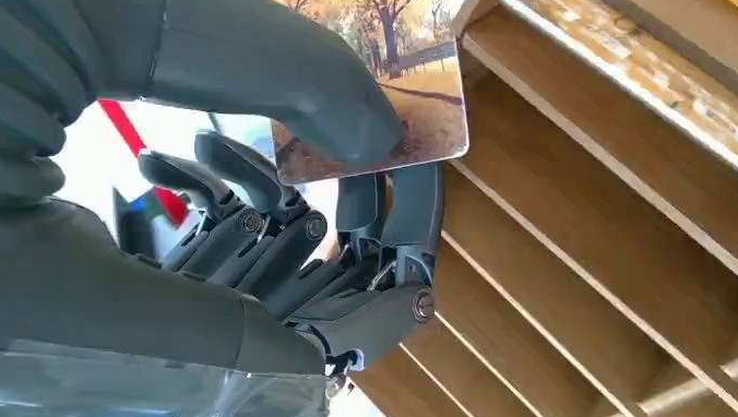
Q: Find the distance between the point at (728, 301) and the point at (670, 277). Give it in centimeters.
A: 1.3 cm.
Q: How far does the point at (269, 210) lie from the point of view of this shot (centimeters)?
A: 16.7 cm.
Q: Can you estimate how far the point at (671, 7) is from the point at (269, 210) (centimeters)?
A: 12.9 cm.
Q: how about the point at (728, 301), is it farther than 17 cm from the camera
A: No.
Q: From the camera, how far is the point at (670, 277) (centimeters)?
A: 11.0 cm.
